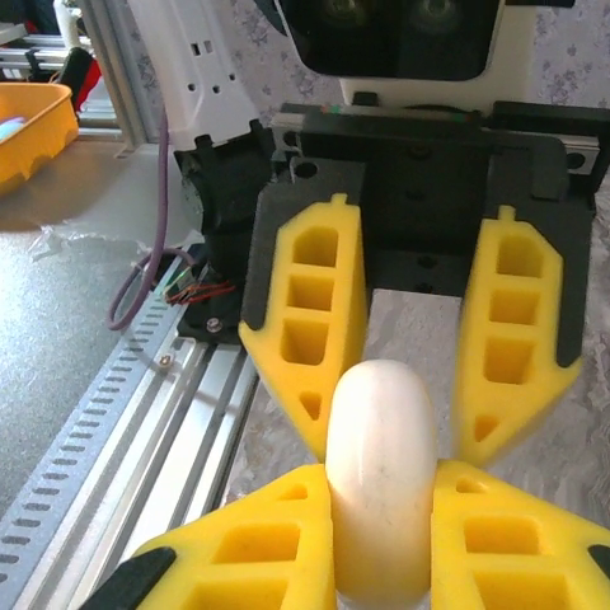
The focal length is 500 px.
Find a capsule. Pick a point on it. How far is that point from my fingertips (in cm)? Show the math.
Where the fingertips would meet: at (381, 493), depth: about 9.4 cm
Capsule: at (376, 470), depth: about 7.6 cm
Ahead = object depth - fingertip depth = 7.6 - 9.4 = -1.8 cm
Right of the fingertips: about -0.1 cm
Down from the fingertips: about -1.0 cm
Straight-line distance = sqrt(ahead^2 + right^2 + down^2) = sqrt((-1.8)^2 + (-0.1)^2 + (-1.0)^2) = 2.1 cm
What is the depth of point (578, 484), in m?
0.34
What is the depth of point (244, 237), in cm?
44.6
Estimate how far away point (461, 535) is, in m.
0.07
